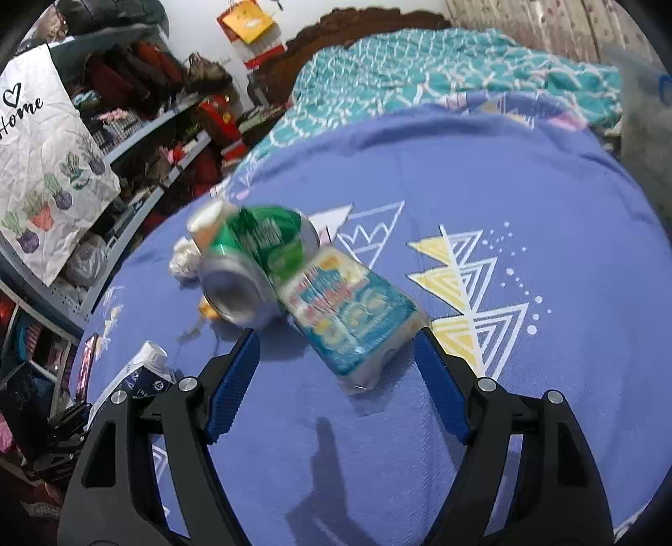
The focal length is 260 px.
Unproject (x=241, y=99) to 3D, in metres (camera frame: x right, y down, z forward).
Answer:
(-0.806, -1.460, 1.734)

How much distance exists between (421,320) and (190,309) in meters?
0.278

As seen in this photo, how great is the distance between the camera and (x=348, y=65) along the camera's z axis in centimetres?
128.1

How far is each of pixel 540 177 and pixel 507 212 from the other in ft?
0.272

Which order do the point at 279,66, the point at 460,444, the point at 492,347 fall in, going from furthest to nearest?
the point at 279,66
the point at 492,347
the point at 460,444

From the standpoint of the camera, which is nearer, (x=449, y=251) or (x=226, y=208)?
(x=449, y=251)

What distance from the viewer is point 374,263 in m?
0.231

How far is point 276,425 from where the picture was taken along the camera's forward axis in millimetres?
163

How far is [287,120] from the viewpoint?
0.865 metres

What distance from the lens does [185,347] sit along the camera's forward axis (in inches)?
9.96

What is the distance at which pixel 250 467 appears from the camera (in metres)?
0.145

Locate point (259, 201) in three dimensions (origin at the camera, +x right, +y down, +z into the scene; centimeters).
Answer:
(-12.9, -11.9, 41.4)

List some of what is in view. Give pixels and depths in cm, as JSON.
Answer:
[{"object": "teal snack packet", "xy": [357, 315], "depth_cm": 15.4}, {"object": "purple-blue blanket", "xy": [525, 177], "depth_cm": 21.7}, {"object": "dented green can", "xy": [252, 265], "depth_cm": 17.6}]

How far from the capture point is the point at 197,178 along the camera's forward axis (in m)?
1.560

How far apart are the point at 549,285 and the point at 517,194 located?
11.3 cm

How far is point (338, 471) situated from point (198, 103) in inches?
87.93

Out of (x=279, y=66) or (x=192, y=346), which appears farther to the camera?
(x=279, y=66)

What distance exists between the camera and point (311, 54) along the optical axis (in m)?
1.449
